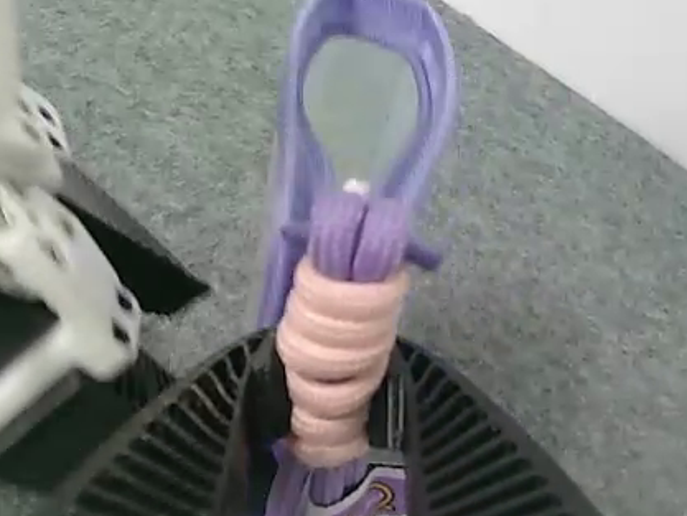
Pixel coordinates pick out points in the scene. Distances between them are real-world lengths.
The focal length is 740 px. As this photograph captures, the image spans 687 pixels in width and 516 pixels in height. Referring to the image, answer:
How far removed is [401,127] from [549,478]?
393 mm

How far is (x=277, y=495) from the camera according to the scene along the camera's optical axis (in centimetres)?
13.1

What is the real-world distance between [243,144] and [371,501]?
319 mm

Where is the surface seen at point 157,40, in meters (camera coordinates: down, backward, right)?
(-0.136, -0.466, -0.116)

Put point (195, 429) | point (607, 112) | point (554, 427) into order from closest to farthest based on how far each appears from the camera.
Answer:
point (195, 429), point (554, 427), point (607, 112)

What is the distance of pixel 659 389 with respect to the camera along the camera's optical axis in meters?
0.401

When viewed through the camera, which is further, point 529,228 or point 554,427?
point 529,228

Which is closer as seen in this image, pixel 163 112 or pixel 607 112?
pixel 163 112

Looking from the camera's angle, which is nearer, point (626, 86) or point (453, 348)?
point (453, 348)

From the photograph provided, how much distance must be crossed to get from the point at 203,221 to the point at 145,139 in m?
0.064

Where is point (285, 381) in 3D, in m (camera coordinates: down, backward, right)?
(0.019, -0.116, -0.009)

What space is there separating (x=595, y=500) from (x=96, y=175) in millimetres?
302

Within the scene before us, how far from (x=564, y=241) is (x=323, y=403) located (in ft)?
1.179

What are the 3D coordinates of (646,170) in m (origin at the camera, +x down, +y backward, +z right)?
(-0.059, -0.495, 0.207)

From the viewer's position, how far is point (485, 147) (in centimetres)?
47.5

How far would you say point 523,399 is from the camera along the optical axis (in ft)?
1.251

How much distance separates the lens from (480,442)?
10.1cm

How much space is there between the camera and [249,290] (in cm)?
38.3

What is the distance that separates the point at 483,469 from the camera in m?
0.096

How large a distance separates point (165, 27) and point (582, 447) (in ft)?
1.149

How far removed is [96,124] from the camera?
421 mm

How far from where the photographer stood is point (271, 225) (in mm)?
407

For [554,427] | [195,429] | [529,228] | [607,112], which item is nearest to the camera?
[195,429]
